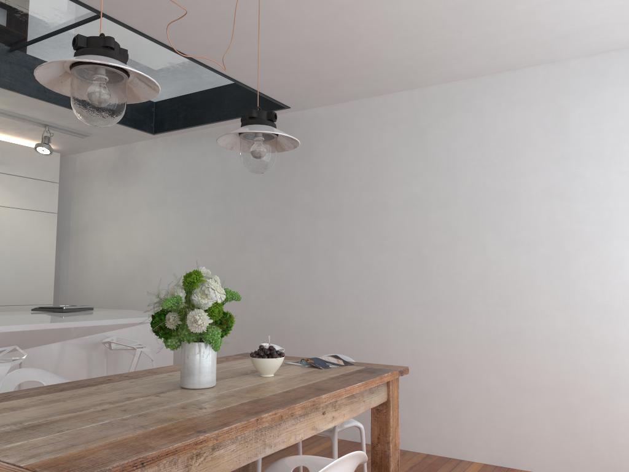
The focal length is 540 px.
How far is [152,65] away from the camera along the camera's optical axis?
4.23 meters

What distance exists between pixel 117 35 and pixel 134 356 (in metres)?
2.16

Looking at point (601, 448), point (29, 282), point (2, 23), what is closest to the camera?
point (601, 448)

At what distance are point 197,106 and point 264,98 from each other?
28.7 inches

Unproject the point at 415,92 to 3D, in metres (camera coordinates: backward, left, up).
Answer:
(-3.87, -0.72, 1.02)

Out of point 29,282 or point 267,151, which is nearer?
point 267,151

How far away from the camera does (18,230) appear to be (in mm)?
5160

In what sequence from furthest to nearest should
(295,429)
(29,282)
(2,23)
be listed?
(29,282) → (2,23) → (295,429)

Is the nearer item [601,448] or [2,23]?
[601,448]

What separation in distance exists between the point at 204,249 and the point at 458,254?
2.26m

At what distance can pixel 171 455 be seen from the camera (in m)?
1.27

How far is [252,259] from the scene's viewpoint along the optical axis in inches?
178

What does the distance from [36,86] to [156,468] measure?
144 inches

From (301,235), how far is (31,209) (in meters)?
2.84

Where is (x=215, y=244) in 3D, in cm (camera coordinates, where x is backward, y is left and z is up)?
(-473, 86, -7)

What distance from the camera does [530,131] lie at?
3.44 metres

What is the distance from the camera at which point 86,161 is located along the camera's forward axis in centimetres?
575

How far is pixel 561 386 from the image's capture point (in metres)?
3.24

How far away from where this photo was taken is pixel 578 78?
10.9ft

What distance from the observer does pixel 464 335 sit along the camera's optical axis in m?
3.56

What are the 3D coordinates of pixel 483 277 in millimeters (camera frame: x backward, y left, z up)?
(-3522, -1090, -268)

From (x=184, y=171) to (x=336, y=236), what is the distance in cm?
172

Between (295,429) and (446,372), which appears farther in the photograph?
(446,372)
